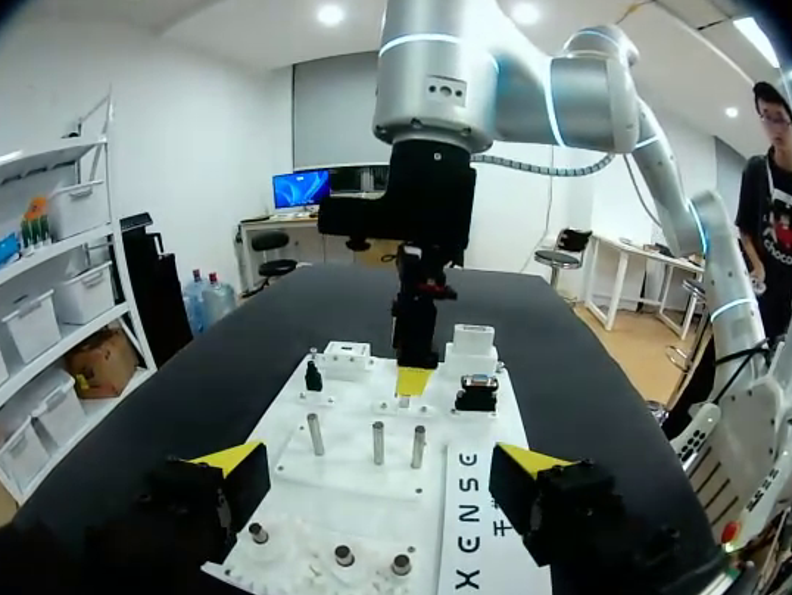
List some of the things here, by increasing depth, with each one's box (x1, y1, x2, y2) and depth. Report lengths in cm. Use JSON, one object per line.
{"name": "metal peg", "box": [411, 426, 425, 468], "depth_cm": 21.6}
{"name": "large water bottle", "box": [183, 270, 208, 336], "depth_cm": 181.1}
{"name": "large water bottle", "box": [202, 272, 236, 325], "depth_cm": 183.3}
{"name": "black office chair", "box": [534, 228, 592, 290], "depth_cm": 198.9}
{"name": "black office chair", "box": [243, 230, 297, 298], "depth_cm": 214.2}
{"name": "computer monitor", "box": [272, 169, 330, 209], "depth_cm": 283.2}

